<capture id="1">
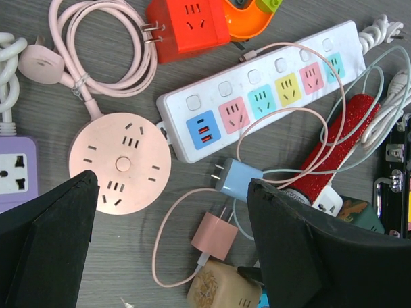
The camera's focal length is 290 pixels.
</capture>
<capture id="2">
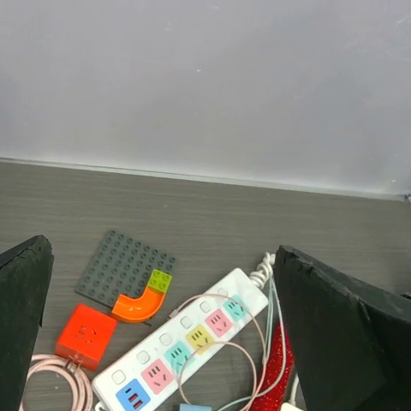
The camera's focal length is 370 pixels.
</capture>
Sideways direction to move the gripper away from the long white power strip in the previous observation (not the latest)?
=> left
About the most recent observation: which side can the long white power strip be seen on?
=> left
